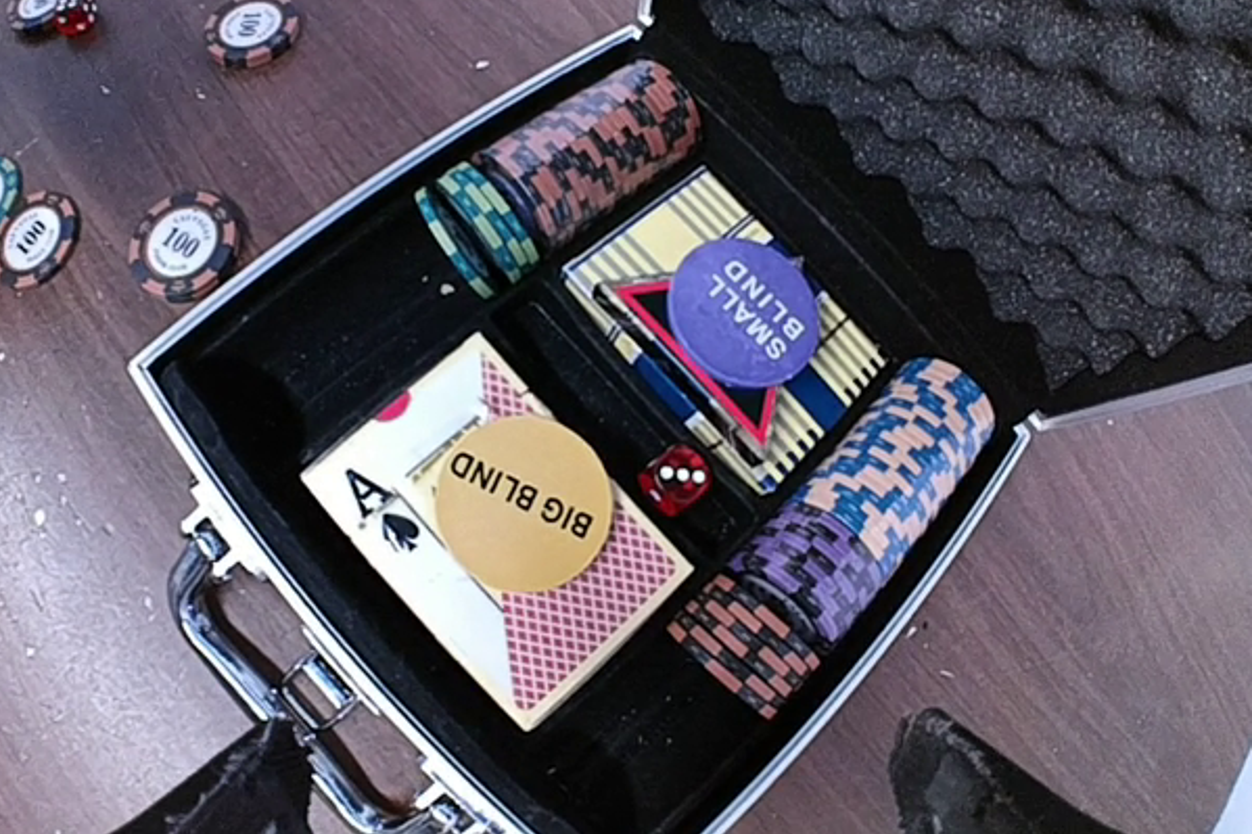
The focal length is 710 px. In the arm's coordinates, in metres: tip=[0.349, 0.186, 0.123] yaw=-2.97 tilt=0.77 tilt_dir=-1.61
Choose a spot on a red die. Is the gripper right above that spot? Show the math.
Red die: pixel (676, 481)
Spot straight below the gripper: (542, 705)
Offset right in the picture ≈ 0.040 m
Offset up in the picture ≈ 0.062 m
Picture right, in the arm's axes = (cos(yaw), sin(yaw)) = (cos(-2.97), sin(-2.97)) = (-0.985, -0.171)
Picture up, in the arm's axes = (-sin(yaw), cos(yaw)) = (0.171, -0.985)
Move = offset right × picture right + offset up × picture up = 0.040 × (-0.985, -0.171) + 0.062 × (0.171, -0.985) = (-0.029, -0.068) m
New position = tip + move = (0.349, 0.186) + (-0.029, -0.068) = (0.320, 0.118) m
Length of the move = √((-0.029)² + (-0.068)²) = 0.074 m
Lined up (within 0.02 m)? 0.074 ≥ 0.02, so no
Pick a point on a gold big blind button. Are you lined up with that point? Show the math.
Gold big blind button: pixel (525, 502)
Spot straight below the gripper: (542, 705)
Offset right in the picture ≈ -0.004 m
Offset up in the picture ≈ 0.053 m
Picture right, in the arm's axes = (cos(yaw), sin(yaw)) = (cos(-2.97), sin(-2.97)) = (-0.985, -0.171)
Picture up, in the arm's axes = (-sin(yaw), cos(yaw)) = (0.171, -0.985)
Move = offset right × picture right + offset up × picture up = -0.004 × (-0.985, -0.171) + 0.053 × (0.171, -0.985) = (0.013, -0.052) m
New position = tip + move = (0.349, 0.186) + (0.013, -0.052) = (0.362, 0.134) m
Length of the move = √(0.013² + (-0.052)²) = 0.054 m
Lined up (within 0.02 m)? 0.054 ≥ 0.02, so no
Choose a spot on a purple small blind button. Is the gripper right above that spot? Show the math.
Purple small blind button: pixel (747, 312)
Spot straight below the gripper: (542, 705)
Offset right in the picture ≈ 0.057 m
Offset up in the picture ≈ 0.107 m
Picture right, in the arm's axes = (cos(yaw), sin(yaw)) = (cos(-2.97), sin(-2.97)) = (-0.985, -0.171)
Picture up, in the arm's axes = (-sin(yaw), cos(yaw)) = (0.171, -0.985)
Move = offset right × picture right + offset up × picture up = 0.057 × (-0.985, -0.171) + 0.107 × (0.171, -0.985) = (-0.038, -0.115) m
New position = tip + move = (0.349, 0.186) + (-0.038, -0.115) = (0.311, 0.071) m
Length of the move = √((-0.038)² + (-0.115)²) = 0.121 m
Lined up (within 0.02 m)? 0.121 ≥ 0.02, so no
